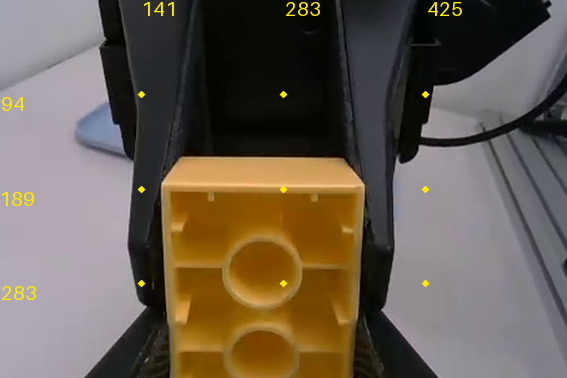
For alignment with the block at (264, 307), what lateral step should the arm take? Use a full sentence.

Laterally, the block at (264, 307) lies away from the gripper tips by 1 mm to the right.

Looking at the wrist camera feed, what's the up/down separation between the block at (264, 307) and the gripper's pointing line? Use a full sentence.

To line the gripper up with the block at (264, 307) in its own frame, it must move 15 mm up.

